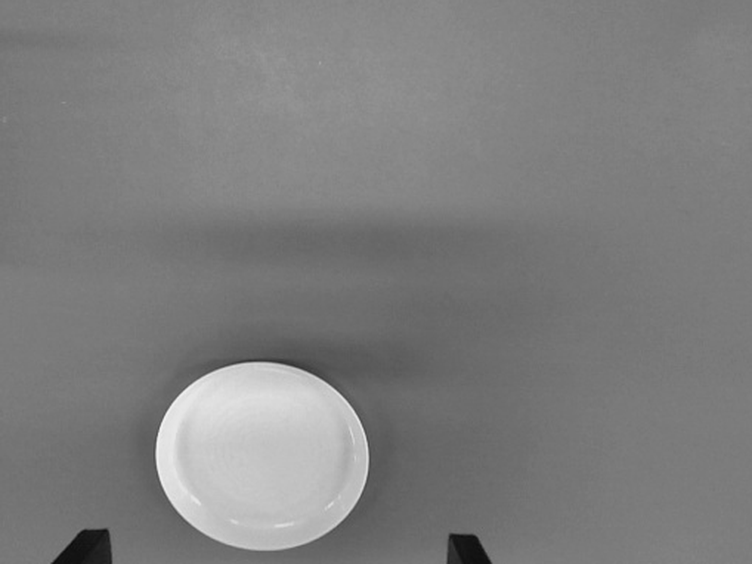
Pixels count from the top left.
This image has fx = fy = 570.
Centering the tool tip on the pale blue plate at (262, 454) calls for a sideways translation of 4.1 centimeters to the left.
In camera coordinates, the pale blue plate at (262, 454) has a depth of 51.7 centimeters.
